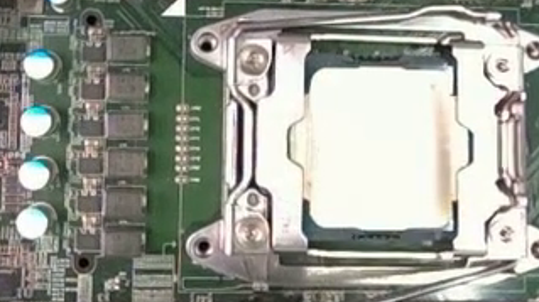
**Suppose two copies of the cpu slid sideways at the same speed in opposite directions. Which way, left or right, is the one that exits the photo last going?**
Left.

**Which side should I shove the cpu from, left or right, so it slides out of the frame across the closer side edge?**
Left.

